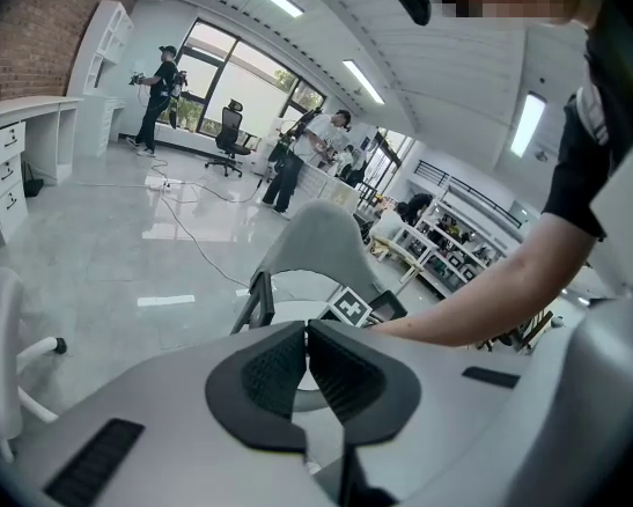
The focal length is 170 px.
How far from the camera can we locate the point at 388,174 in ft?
17.21

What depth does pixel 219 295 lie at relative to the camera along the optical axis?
92.6cm

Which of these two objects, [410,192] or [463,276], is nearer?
[463,276]

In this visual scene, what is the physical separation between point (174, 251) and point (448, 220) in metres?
4.26

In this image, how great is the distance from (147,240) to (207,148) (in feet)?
9.60

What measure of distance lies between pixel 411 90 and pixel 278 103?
278.6cm

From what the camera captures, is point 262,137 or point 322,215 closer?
point 322,215

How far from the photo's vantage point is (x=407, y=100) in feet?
8.00

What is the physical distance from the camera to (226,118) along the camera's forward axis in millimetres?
2164

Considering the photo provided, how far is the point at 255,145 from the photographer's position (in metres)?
3.38

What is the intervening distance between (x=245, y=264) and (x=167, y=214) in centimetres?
82.3

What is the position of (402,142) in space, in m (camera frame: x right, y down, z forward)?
(2.811, -3.496, 4.708)

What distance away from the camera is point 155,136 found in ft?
6.49

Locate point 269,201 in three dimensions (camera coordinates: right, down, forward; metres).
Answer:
(-0.654, -0.710, 2.287)

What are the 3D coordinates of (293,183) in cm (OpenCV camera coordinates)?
(-28.3, -86.9, 204.7)

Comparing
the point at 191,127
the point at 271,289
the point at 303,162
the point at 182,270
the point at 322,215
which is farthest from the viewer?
the point at 191,127

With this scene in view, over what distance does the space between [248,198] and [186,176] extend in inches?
34.86

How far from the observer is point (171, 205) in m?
1.26

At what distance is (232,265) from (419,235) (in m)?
2.54

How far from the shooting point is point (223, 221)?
151.0 cm

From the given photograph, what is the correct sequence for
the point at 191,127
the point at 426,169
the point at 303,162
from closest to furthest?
the point at 303,162 → the point at 191,127 → the point at 426,169

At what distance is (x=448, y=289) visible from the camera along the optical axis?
314.5 centimetres
